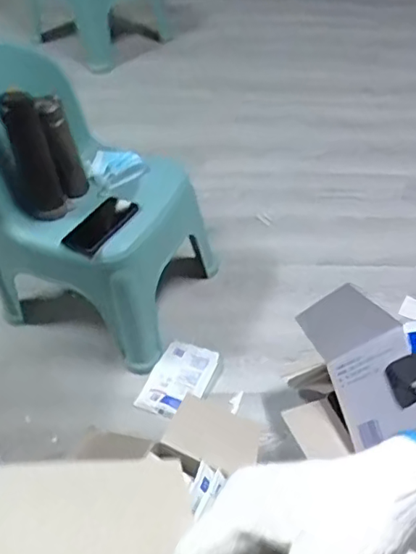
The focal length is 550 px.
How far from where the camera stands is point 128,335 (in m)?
1.21

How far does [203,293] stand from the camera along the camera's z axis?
4.844 feet

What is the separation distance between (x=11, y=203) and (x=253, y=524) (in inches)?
40.24

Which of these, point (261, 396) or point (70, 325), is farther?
point (70, 325)

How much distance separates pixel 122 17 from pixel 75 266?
57.15 inches

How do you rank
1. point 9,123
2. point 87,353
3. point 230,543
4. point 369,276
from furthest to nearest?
point 369,276
point 87,353
point 9,123
point 230,543

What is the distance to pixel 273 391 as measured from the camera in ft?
4.13

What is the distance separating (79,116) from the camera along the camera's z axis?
1253mm

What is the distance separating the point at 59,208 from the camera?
1.19 meters

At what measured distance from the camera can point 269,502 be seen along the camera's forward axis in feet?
0.83

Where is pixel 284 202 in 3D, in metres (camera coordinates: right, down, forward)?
(0.225, -0.215, 1.635)

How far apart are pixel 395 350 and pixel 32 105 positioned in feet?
2.53

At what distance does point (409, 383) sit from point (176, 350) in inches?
38.65

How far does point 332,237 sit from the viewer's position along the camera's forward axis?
65.86 inches

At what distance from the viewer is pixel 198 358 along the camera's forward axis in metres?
1.28

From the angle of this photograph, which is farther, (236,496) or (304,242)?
(304,242)

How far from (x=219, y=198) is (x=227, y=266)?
0.31 meters

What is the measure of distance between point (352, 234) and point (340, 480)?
4.820 feet

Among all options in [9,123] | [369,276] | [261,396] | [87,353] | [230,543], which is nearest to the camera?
[230,543]

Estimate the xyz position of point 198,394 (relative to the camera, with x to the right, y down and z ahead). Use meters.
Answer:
(-0.021, 0.269, 1.244)

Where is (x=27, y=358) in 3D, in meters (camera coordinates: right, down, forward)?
(-0.422, 0.195, 1.323)

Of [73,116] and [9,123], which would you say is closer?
[9,123]

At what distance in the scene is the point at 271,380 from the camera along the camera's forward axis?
1.26 m
